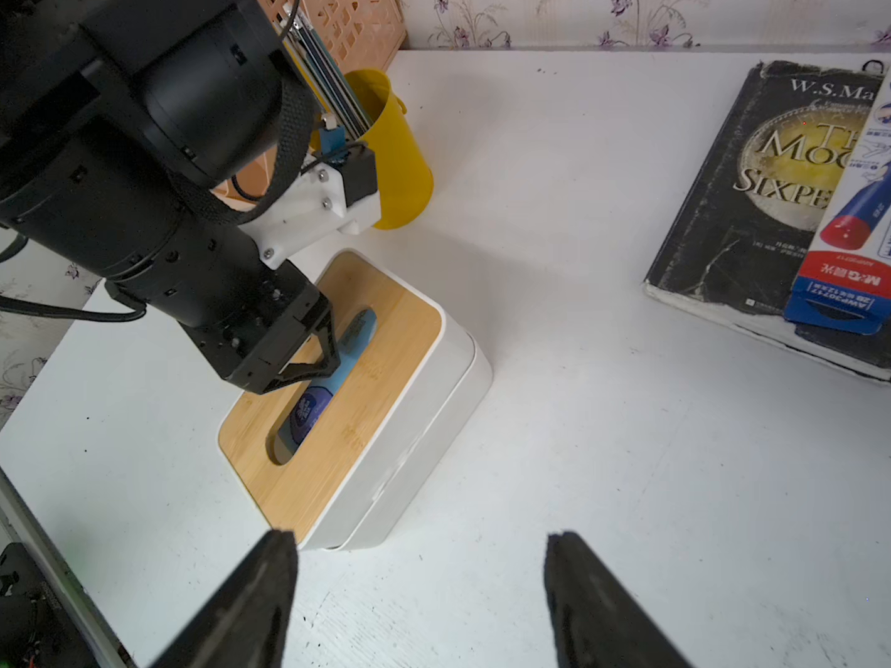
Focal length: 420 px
**If a sideways scanning beam hits the red-blue-white pencil packet at (x=874, y=201) after the yellow pencil cup at (x=396, y=148), is it travelling toward the right or left?**
right

**If you swept your gaze across the photo from one side edge to the other, which edge, right or left, should you start from to reach the light-blue tissue paper at (x=309, y=411) as early as possible?**
left

**If a flash went off at the camera, which object would its light reach last, the red-blue-white pencil packet at (x=874, y=201) or the yellow pencil cup at (x=396, y=148)?**
the yellow pencil cup

**If this photo were printed on thin paper and viewed from the front, which side would the red-blue-white pencil packet at (x=874, y=201) be on, left or right?**
right

**Hauling the dark book at (x=770, y=213) over to the yellow pencil cup at (x=396, y=148), which side of the dark book at (x=770, y=213) is the trailing side, left or right?**
right

